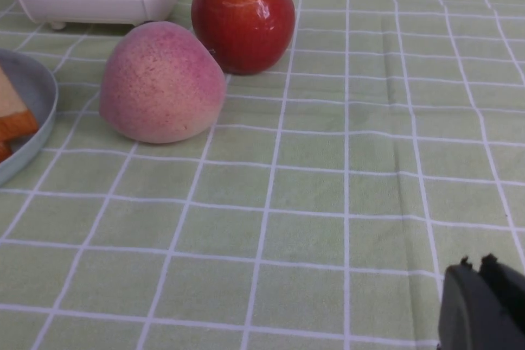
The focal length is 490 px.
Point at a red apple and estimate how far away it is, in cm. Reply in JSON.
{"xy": [242, 9], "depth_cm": 35.5}
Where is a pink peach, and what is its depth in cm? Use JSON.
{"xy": [162, 92], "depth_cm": 29.2}
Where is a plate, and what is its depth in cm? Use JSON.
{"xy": [32, 78], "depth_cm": 37.2}
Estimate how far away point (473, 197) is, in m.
0.302
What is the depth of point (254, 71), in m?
0.395
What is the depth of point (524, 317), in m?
0.090
